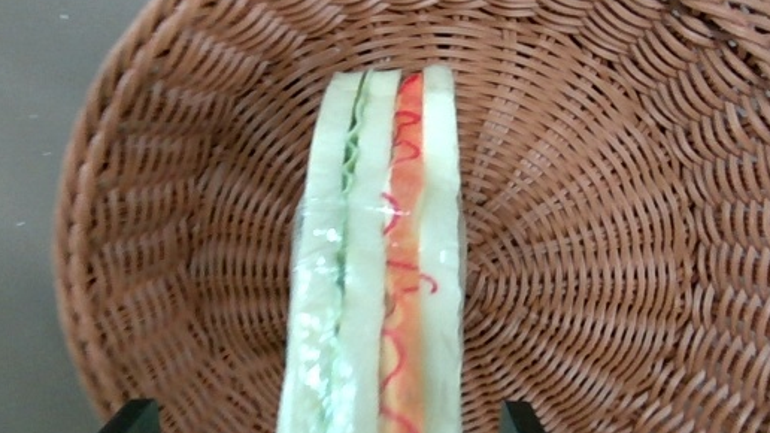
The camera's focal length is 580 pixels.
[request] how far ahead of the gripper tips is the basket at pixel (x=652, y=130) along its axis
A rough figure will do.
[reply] approximately 8cm
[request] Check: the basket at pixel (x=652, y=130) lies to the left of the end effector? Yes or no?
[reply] no
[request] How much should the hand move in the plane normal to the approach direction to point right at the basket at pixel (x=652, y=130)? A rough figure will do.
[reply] right 12cm / up 8cm
